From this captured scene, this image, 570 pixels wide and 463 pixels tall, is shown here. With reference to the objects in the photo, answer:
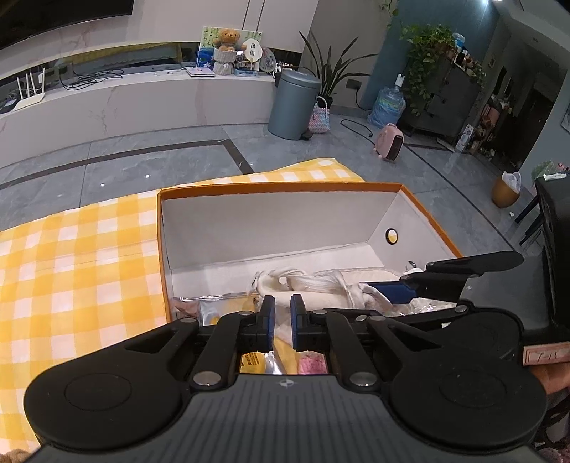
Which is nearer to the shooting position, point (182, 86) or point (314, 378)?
point (314, 378)

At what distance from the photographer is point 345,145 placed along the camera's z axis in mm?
1673

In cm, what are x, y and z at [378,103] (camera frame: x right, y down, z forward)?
(83.3, -122.0, 208.0)

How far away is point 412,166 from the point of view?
175.3 cm

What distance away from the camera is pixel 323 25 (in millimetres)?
1435

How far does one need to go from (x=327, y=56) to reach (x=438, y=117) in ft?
4.70

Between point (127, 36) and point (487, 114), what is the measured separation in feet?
16.16

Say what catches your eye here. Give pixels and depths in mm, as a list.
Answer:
- checked worktop [71,267]: 236 mm

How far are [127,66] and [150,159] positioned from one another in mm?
711

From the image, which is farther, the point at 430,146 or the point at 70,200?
the point at 430,146

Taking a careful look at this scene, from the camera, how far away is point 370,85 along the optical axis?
6.651 feet

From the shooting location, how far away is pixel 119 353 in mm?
62

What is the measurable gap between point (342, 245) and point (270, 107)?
146.9 centimetres

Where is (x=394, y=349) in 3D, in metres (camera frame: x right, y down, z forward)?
(0.032, 0.033, 0.069)

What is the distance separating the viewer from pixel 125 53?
104.9cm

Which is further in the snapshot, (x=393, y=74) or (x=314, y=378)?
(x=393, y=74)

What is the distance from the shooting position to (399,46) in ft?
5.79

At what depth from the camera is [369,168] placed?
4.968ft
